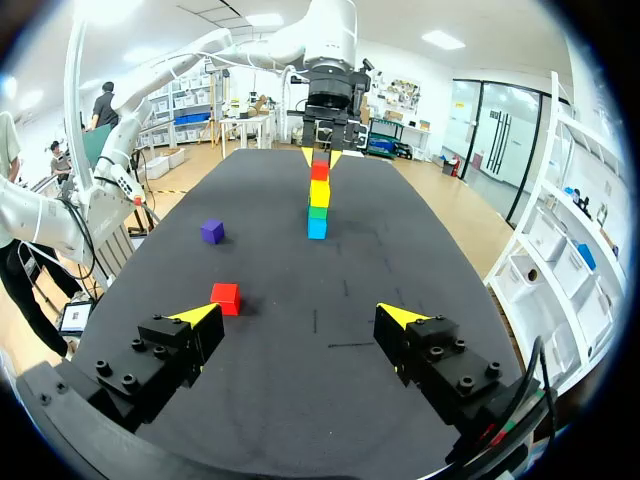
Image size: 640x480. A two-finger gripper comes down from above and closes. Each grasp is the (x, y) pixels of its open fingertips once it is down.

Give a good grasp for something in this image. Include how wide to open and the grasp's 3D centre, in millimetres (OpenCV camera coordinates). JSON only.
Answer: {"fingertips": [[199, 230], [229, 240]], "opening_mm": 73, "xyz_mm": [-167, 4, 358]}

